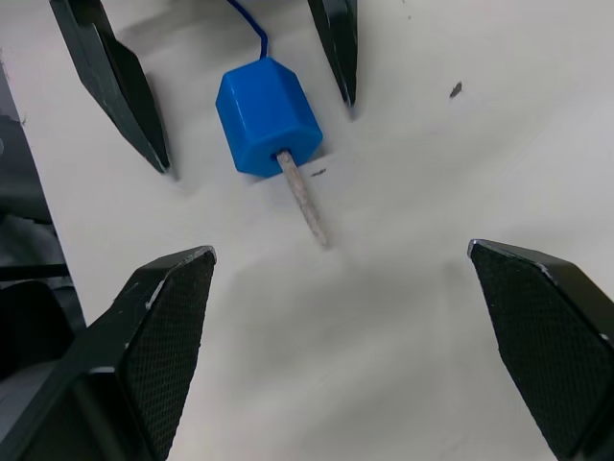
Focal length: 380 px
teleop here, will the blue block at (267, 119) fit between the pads at 1.3 cm open? Return a boolean.
false
Depth estimate for the blue block at (267, 119), please. (Unit: centimetres)
Maybe 11.9 cm.
